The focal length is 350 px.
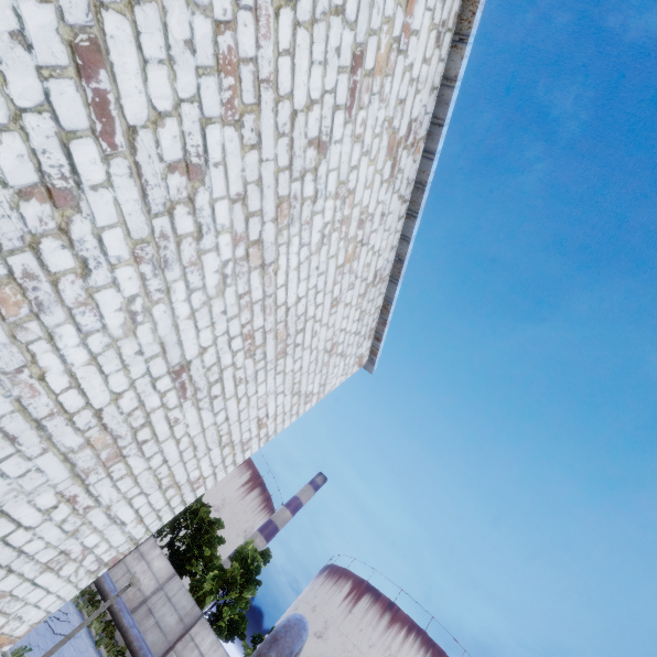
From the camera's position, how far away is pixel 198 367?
5.60 metres

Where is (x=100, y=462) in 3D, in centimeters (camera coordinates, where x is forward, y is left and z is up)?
(512, 329, -194)

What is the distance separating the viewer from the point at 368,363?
36.8 ft

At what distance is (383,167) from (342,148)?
1.29 metres

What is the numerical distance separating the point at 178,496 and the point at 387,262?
688cm

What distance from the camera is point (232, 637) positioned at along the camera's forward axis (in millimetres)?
21174

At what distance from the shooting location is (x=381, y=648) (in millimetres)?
66261

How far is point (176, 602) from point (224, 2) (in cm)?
2604

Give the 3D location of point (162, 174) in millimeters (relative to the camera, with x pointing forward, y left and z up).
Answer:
(3666, 1699, 1574)

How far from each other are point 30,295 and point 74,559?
4.99 metres

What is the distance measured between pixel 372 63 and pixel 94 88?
364cm

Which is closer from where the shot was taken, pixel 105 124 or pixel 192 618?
pixel 105 124

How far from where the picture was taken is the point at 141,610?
19513mm

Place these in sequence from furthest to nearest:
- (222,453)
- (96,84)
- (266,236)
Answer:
(222,453), (266,236), (96,84)

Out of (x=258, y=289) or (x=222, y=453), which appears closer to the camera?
(x=258, y=289)

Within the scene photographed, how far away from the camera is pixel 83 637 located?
14.7 m

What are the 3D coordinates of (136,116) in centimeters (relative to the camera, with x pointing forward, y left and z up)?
(323, 173, 191)

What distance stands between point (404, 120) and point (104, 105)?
476cm

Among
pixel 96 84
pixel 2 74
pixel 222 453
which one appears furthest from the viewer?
pixel 222 453

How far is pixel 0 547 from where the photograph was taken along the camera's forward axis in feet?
15.1

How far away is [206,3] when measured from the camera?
125 inches

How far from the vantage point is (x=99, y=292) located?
383 cm

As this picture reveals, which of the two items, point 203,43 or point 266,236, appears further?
point 266,236
